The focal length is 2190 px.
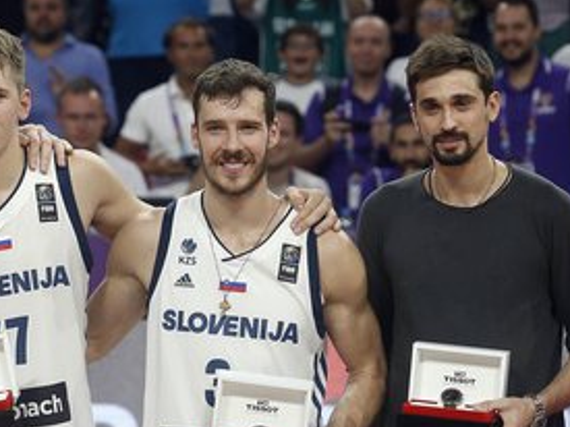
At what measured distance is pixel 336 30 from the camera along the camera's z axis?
1304 cm

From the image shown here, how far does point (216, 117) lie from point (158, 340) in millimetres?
676

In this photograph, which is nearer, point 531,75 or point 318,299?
point 318,299

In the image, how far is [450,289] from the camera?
6.30 metres

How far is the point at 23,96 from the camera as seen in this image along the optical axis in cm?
635

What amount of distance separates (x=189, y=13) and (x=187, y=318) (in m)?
7.24

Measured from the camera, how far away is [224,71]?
248 inches

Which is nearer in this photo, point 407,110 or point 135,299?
point 135,299

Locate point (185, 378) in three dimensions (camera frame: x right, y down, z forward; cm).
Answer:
(-29, 47, 631)

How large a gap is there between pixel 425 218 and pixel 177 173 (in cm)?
563

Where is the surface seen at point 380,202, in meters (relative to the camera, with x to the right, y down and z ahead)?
(0.28, -0.03, 6.51)

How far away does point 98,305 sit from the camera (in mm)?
6544

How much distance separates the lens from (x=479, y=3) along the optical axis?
12846mm

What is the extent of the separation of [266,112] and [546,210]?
85cm

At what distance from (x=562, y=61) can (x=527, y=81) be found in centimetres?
150

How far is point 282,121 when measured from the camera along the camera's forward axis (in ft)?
37.6

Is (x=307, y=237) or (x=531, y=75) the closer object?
(x=307, y=237)

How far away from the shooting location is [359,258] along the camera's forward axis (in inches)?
252

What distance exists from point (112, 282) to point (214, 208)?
0.40 meters

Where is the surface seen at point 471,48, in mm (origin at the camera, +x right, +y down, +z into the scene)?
(536, -474, 6312)

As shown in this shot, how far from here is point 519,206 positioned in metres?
6.35
